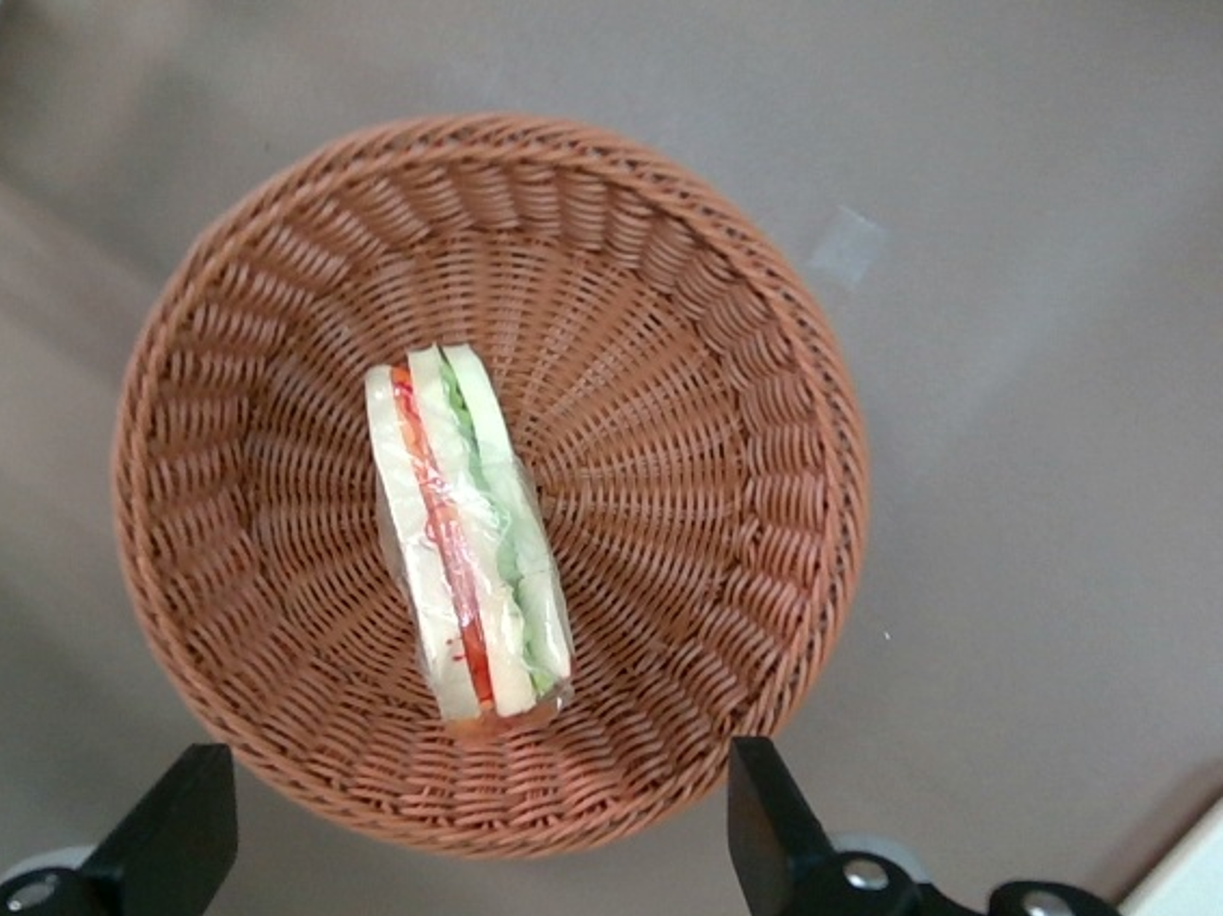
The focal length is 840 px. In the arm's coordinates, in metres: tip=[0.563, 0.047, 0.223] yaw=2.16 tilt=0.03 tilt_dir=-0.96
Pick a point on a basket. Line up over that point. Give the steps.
Basket: pixel (664, 361)
Spot straight below the gripper: (510, 534)
Gap right in the image ≈ 0.062 m
Gap up in the image ≈ 0.053 m
Image right, in the arm's axes = (cos(yaw), sin(yaw)) = (cos(2.16), sin(2.16)) = (-0.556, 0.831)
Image up, in the arm's axes = (-sin(yaw), cos(yaw)) = (-0.831, -0.556)
Move = gap right × image right + gap up × image up = 0.062 × (-0.556, 0.831) + 0.053 × (-0.831, -0.556) = (-0.079, 0.022) m
Goal = tip + move = (0.563, 0.047) + (-0.079, 0.022) = (0.484, 0.069) m
Distance to move = √((-0.079)² + 0.022²) = 0.082 m
Lined up before moving (within 0.02 m)? 0.082 ≥ 0.02, so no
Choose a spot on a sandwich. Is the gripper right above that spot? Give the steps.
Sandwich: pixel (457, 508)
Spot straight below the gripper: (510, 534)
Gap right in the image ≈ -0.019 m
Gap up in the image ≈ 0.007 m
Image right, in the arm's axes = (cos(yaw), sin(yaw)) = (cos(2.16), sin(2.16)) = (-0.556, 0.831)
Image up, in the arm's axes = (-sin(yaw), cos(yaw)) = (-0.831, -0.556)
Move = gap right × image right + gap up × image up = -0.019 × (-0.556, 0.831) + 0.007 × (-0.831, -0.556) = (0.005, -0.020) m
Goal = tip + move = (0.563, 0.047) + (0.005, -0.020) = (0.568, 0.027) m
Distance to move = √(0.005² + (-0.020)²) = 0.021 m
Lined up (within 0.02 m)? 0.021 ≥ 0.02, so no
